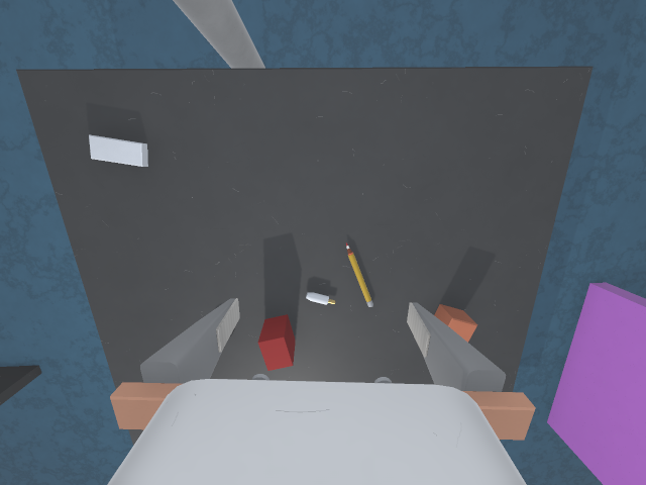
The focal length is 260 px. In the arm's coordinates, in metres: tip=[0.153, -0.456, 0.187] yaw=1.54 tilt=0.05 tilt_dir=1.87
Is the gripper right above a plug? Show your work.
Plug: at (319, 298)
Spot straight below the gripper: (316, 220)
Gap right in the image ≈ 0.004 m
Gap up in the image ≈ -0.105 m
Image right, in the arm's axes = (cos(yaw), sin(yaw)) = (cos(1.54), sin(1.54)) = (0.031, 1.000)
Image up, in the arm's axes = (-sin(yaw), cos(yaw)) = (-1.000, 0.031)
Move = gap right * image right + gap up * image up = 0.004 * (0.031, 1.000) + (-0.105) * (-1.000, 0.031) = (0.105, 0.001) m
New position = tip + move = (0.153, -0.456) + (0.105, 0.001) = (0.258, -0.455) m
Length of the move = sqrt(0.105^2 + 0.001^2) = 0.105 m
Lined up (within 0.02 m)? 0.105 >= 0.02, so no
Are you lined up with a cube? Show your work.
Cube: at (456, 320)
Spot straight below the gripper: (316, 220)
Gap right in the image ≈ 0.182 m
Gap up in the image ≈ -0.123 m
Image right, in the arm's axes = (cos(yaw), sin(yaw)) = (cos(1.54), sin(1.54)) = (0.031, 1.000)
Image up, in the arm's axes = (-sin(yaw), cos(yaw)) = (-1.000, 0.031)
Move = gap right * image right + gap up * image up = 0.182 * (0.031, 1.000) + (-0.123) * (-1.000, 0.031) = (0.129, 0.178) m
New position = tip + move = (0.153, -0.456) + (0.129, 0.178) = (0.282, -0.278) m
Length of the move = sqrt(0.129^2 + 0.178^2) = 0.220 m
Lined up (within 0.02 m)? 0.220 >= 0.02, so no
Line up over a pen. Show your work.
Pen: at (359, 277)
Spot straight below the gripper: (316, 220)
Gap right in the image ≈ 0.057 m
Gap up in the image ≈ -0.075 m
Image right, in the arm's axes = (cos(yaw), sin(yaw)) = (cos(1.54), sin(1.54)) = (0.031, 1.000)
Image up, in the arm's axes = (-sin(yaw), cos(yaw)) = (-1.000, 0.031)
Move = gap right * image right + gap up * image up = 0.057 * (0.031, 1.000) + (-0.075) * (-1.000, 0.031) = (0.077, 0.055) m
New position = tip + move = (0.153, -0.456) + (0.077, 0.055) = (0.230, -0.401) m
Length of the move = sqrt(0.077^2 + 0.055^2) = 0.095 m
Lined up already (within 0.02 m)? 0.095 >= 0.02, so no
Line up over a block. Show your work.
Block: at (277, 343)
Spot straight below the gripper: (316, 220)
Gap right in the image ≈ -0.049 m
Gap up in the image ≈ -0.145 m
Image right, in the arm's axes = (cos(yaw), sin(yaw)) = (cos(1.54), sin(1.54)) = (0.031, 1.000)
Image up, in the arm's axes = (-sin(yaw), cos(yaw)) = (-1.000, 0.031)
Move = gap right * image right + gap up * image up = -0.049 * (0.031, 1.000) + (-0.145) * (-1.000, 0.031) = (0.143, -0.053) m
New position = tip + move = (0.153, -0.456) + (0.143, -0.053) = (0.296, -0.509) m
Length of the move = sqrt(0.143^2 + (-0.053)^2) = 0.153 m
Lined up already (within 0.02 m)? 0.153 >= 0.02, so no
